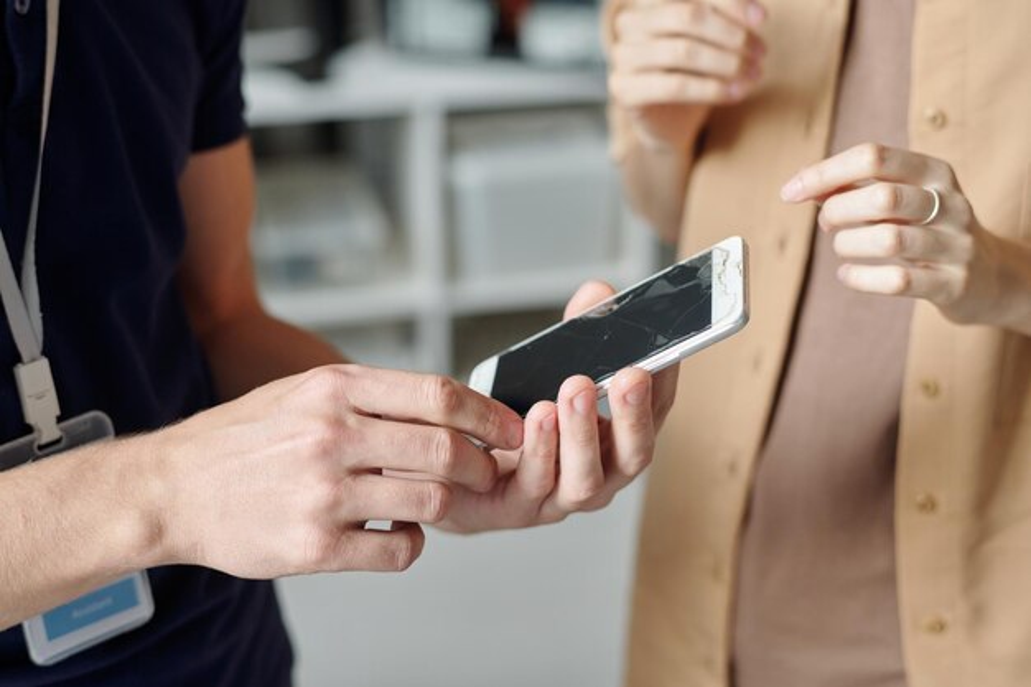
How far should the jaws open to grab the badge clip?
16mm

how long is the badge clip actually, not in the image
38mm

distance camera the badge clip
872mm

